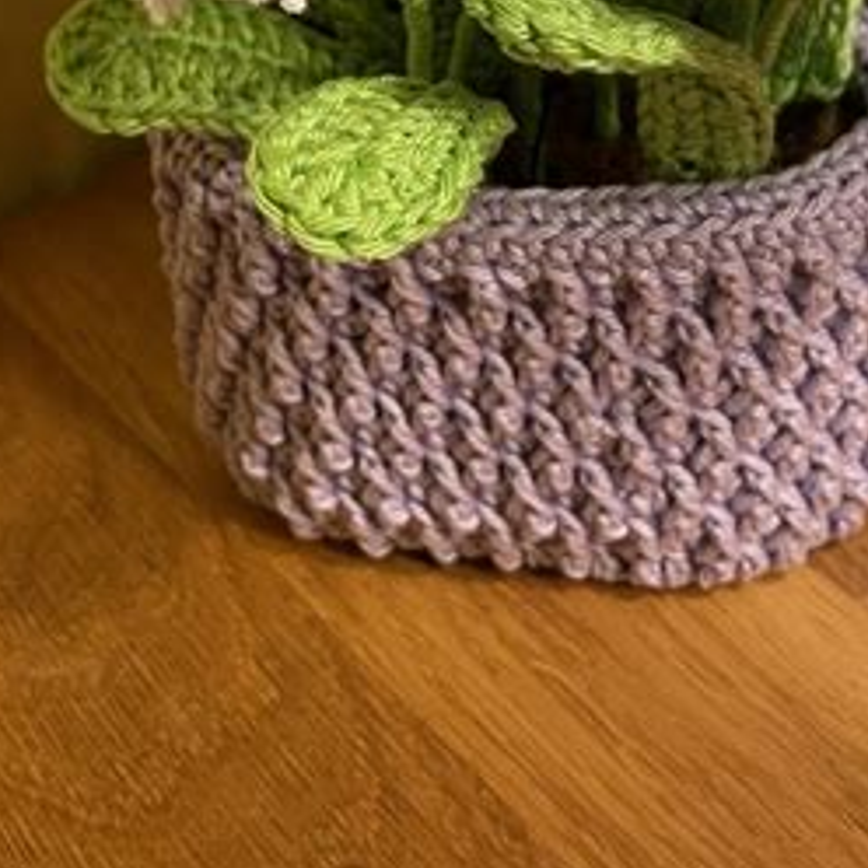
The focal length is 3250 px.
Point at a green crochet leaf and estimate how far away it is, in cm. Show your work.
Location: (183, 64)
Endpoints: (47, 68), (348, 64)
Size in pixels = sqrt((348 - 47)^2 + (68 - 64)^2) = 301 px
Actual size ≈ 3.8 cm
Distance = focal length * actual size / size in pixels = 3250 * 3.8 / 301 = 41.0 cm
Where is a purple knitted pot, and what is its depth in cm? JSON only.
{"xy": [582, 355], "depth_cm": 41.0}
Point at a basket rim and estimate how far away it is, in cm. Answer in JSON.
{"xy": [726, 201], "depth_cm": 40.9}
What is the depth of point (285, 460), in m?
0.430
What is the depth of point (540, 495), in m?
0.421
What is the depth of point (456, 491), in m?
0.423
